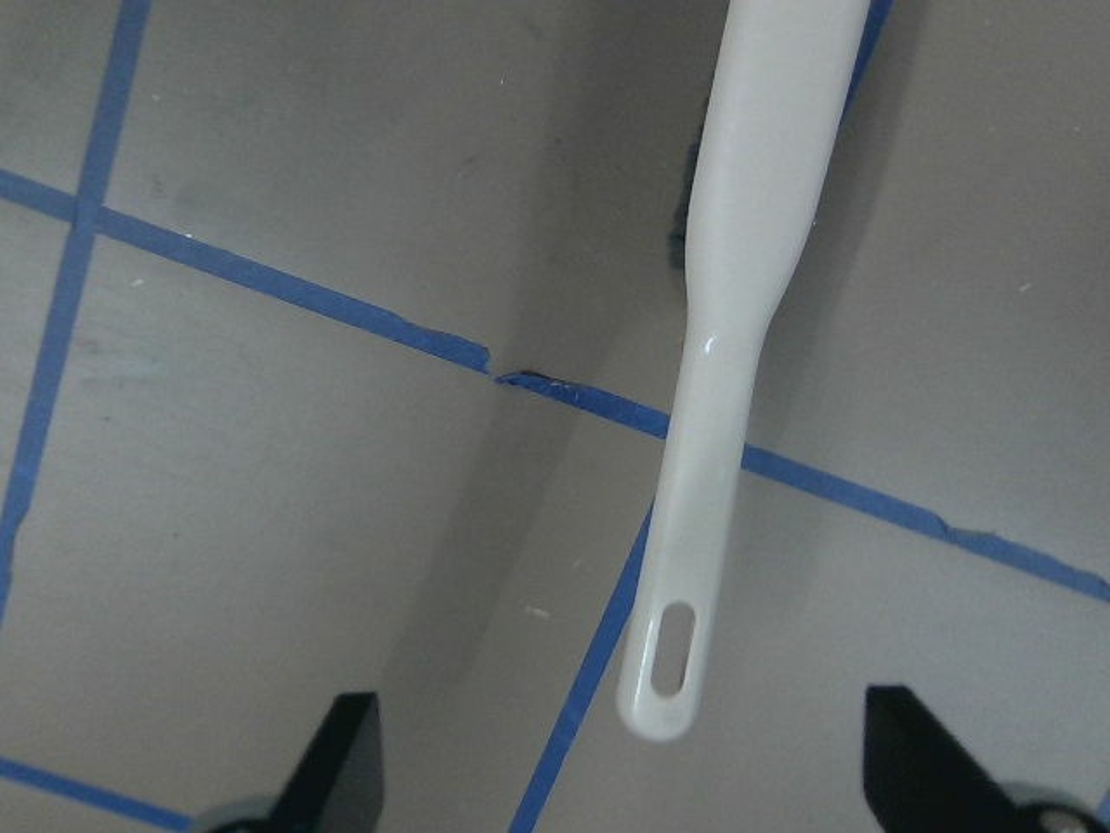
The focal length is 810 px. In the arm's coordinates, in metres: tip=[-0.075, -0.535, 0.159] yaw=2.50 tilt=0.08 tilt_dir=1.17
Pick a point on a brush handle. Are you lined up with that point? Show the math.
Brush handle: pixel (788, 51)
Where the gripper would land: (584, 494)
Gap right in the image ≈ 0.058 m
Gap up in the image ≈ 0.147 m
Image right, in the arm's axes = (cos(yaw), sin(yaw)) = (cos(2.50), sin(2.50)) = (-0.801, 0.598)
Image up, in the arm's axes = (-sin(yaw), cos(yaw)) = (-0.598, -0.801)
Move = gap right * image right + gap up * image up = 0.058 * (-0.801, 0.598) + 0.147 * (-0.598, -0.801) = (-0.134, -0.083) m
New position = tip + move = (-0.075, -0.535) + (-0.134, -0.083) = (-0.209, -0.618) m
Distance to move = sqrt((-0.134)^2 + (-0.083)^2) = 0.158 m
Lined up (within 0.02 m)? 0.158 >= 0.02, so no
